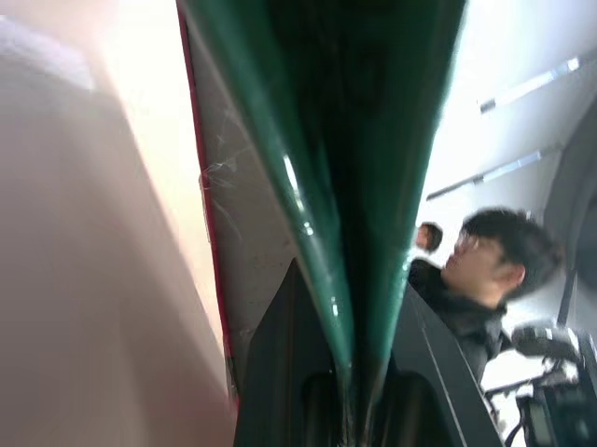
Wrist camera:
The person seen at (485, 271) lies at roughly 877 millimetres from the camera.
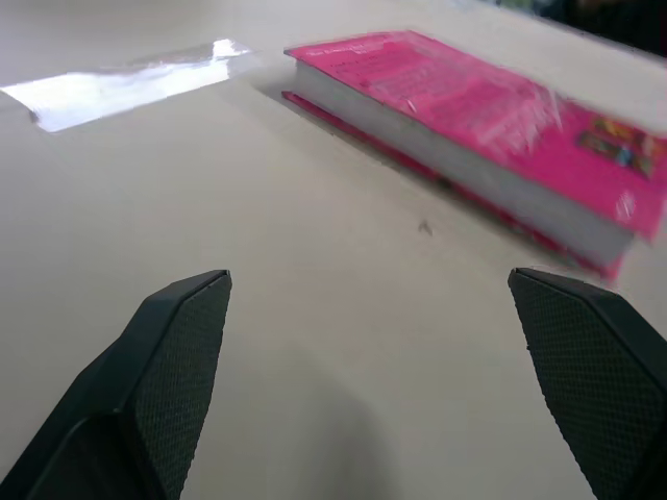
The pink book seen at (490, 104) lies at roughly 234 millimetres from the camera.
